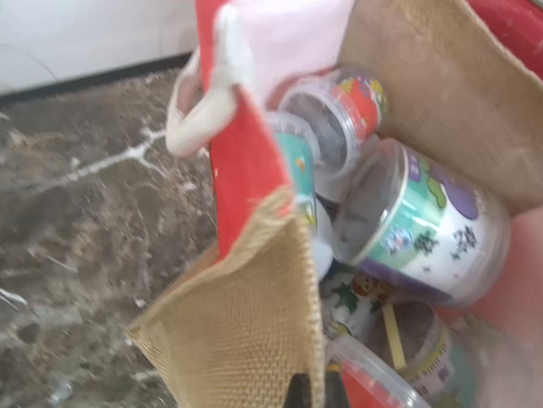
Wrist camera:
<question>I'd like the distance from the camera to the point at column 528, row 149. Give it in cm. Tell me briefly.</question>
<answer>Around 17.5 cm.</answer>
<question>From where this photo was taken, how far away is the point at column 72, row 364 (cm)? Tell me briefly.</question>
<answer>Around 29.1 cm.</answer>
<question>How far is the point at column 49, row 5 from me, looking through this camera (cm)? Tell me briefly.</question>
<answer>Around 36.2 cm.</answer>
